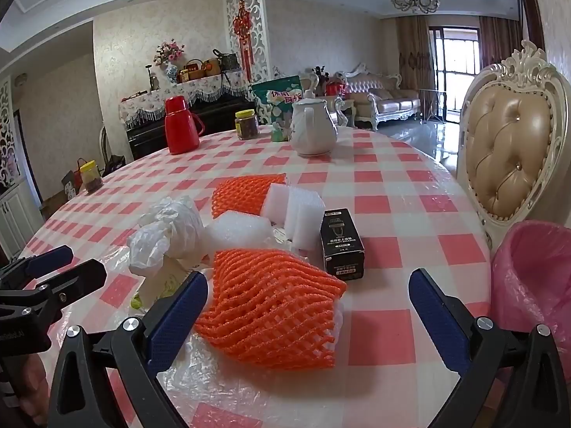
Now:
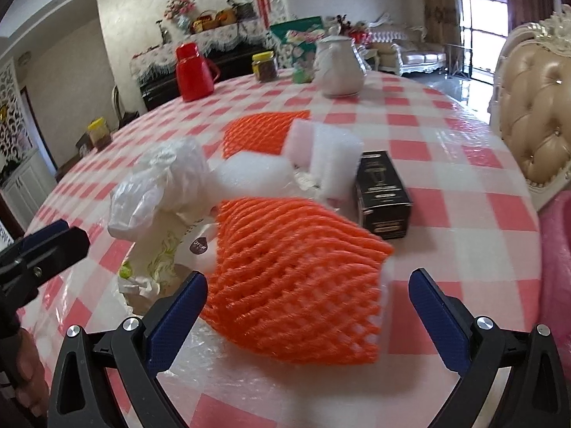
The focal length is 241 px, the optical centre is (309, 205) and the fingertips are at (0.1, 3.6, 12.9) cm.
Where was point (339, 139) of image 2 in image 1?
[307, 202]
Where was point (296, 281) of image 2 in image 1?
[273, 305]
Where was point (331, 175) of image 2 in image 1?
[300, 232]
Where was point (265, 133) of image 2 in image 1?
[247, 195]
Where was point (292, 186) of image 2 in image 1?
[270, 240]
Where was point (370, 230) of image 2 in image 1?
[329, 272]
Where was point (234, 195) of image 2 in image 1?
[225, 247]
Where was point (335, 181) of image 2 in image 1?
[303, 236]
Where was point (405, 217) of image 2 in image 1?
[360, 261]
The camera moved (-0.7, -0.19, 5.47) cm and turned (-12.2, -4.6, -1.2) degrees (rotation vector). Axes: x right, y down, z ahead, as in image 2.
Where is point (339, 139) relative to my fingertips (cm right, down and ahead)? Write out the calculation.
Same point in image 1: (307, 202)
Lens distortion: too large to triangulate
Depth by eye ≈ 20.4 cm
Right of the camera ≈ 2.6 cm
Down from the camera ≈ -5.8 cm
From the fingertips = (right, down, depth) − fingertips = (2.6, -5.8, 20.4) − (0.1, 3.6, 12.9) = (2.5, -9.4, 7.5) cm
Would closing now pinch that exact spot? no
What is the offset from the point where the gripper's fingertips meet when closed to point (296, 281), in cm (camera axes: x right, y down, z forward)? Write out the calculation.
Same point in image 1: (273, 305)
Lens distortion: too large to triangulate
Depth by eye ≈ 10.8 cm
Right of the camera = (x − centre x) × depth / focal length = (296 − 309) × 10.8 / 241 = -0.6 cm
Down from the camera = (y − centre y) × depth / focal length = (281 − 205) × 10.8 / 241 = 3.4 cm
From the fingertips = (right, down, depth) − fingertips = (-0.6, 3.4, 10.8) − (0.1, 3.6, 12.9) = (-0.7, -0.2, -2.1) cm
Would closing now pinch that exact spot? yes
